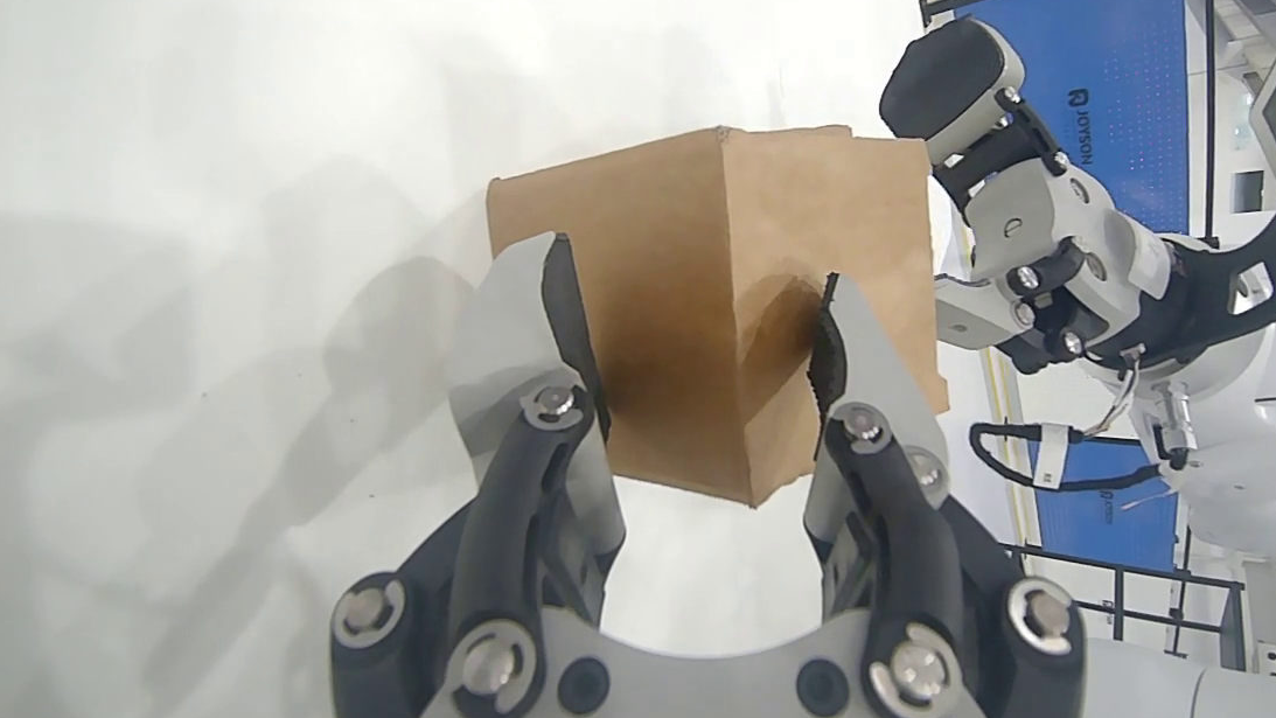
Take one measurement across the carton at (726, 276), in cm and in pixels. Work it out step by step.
Physical size ~ 7.9 cm
Opposite edges: (691, 132), (779, 488)
Apparent size = sqrt((779 - 691)**2 + (488 - 132)**2) = 367 px
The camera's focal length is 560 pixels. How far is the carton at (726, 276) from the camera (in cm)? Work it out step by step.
Distance = focal length * physical size / apparent size = 560 * 7.9 / 367 = 12.1 cm
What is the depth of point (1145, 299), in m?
0.213
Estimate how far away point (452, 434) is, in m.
0.150
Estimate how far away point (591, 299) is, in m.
0.134
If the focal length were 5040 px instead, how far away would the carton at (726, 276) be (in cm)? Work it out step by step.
Distance = focal length * physical size / apparent size = 5040 * 7.9 / 367 = 108.5 cm
